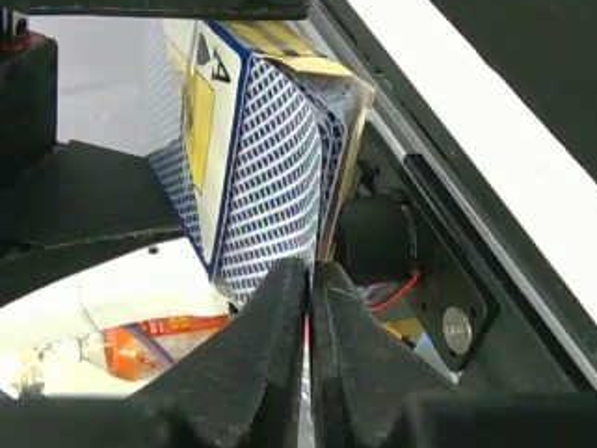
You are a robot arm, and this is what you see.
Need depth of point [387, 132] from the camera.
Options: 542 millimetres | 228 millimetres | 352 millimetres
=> 542 millimetres
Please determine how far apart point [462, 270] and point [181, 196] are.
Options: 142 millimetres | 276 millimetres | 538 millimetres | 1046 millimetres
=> 276 millimetres
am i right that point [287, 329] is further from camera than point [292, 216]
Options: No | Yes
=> No
